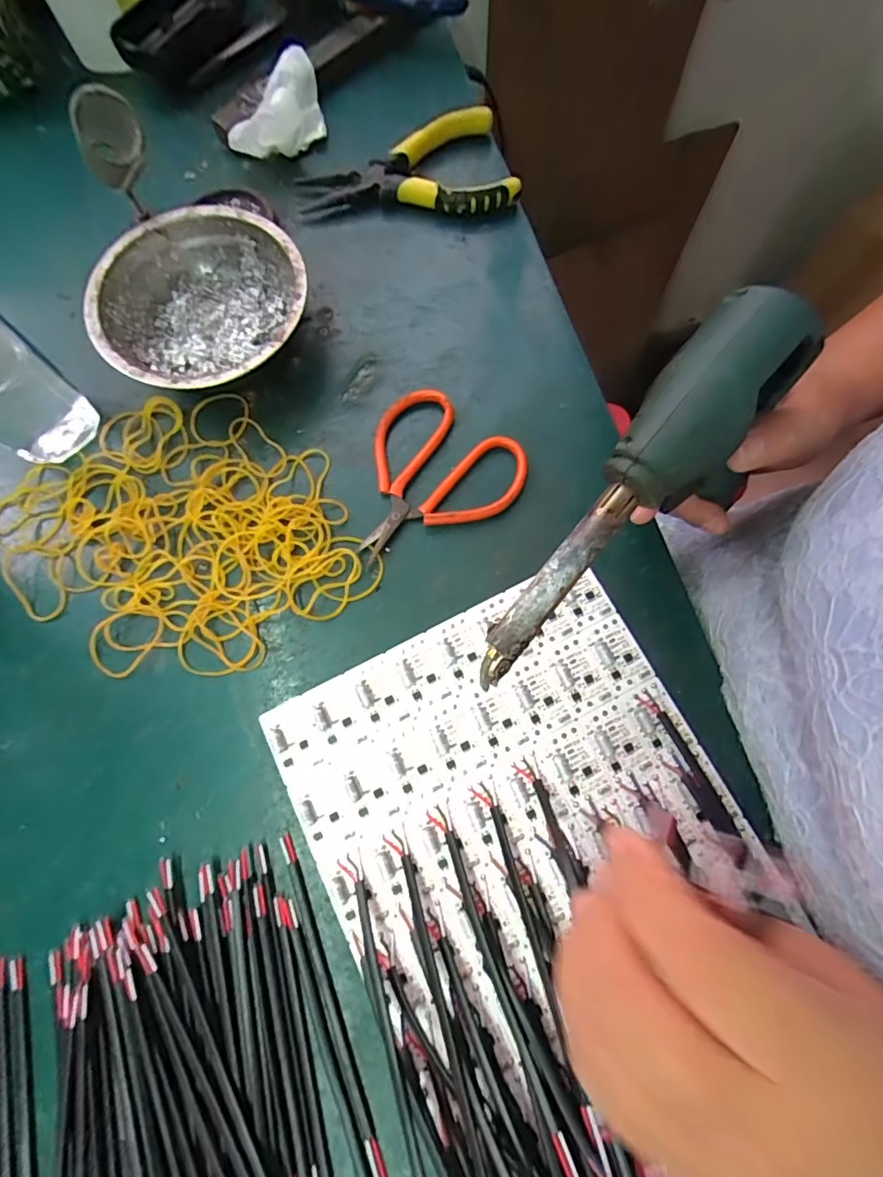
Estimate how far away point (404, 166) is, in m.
0.325
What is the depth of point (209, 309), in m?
0.286
